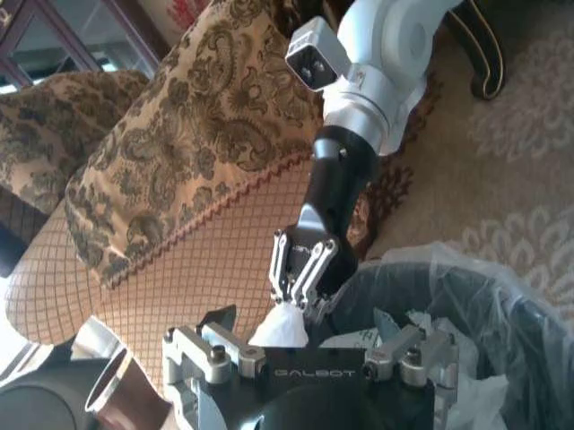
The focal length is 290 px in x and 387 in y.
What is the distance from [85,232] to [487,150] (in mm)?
1044

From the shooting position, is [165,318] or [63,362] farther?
[63,362]

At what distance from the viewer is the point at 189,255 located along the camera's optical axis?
75.0 centimetres

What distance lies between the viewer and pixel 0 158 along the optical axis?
77.3cm

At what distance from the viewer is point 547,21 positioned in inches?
36.16

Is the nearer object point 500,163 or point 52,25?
point 500,163

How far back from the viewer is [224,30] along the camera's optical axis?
582mm

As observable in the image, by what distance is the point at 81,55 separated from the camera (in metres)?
2.416

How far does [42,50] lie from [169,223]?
271.2cm

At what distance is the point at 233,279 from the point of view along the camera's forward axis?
0.768 m

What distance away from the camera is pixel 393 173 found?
3.436ft

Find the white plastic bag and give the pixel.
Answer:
(283,326)

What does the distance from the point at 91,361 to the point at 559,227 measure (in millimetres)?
2210

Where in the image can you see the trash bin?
(501,296)

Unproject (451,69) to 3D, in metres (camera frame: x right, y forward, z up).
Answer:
(0.660, 1.185, 0.457)

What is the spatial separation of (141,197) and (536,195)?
86.9 cm

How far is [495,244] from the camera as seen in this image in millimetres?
619

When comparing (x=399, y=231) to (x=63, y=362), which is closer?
(x=399, y=231)

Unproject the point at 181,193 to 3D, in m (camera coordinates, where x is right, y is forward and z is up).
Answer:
(-0.250, 0.672, 0.042)
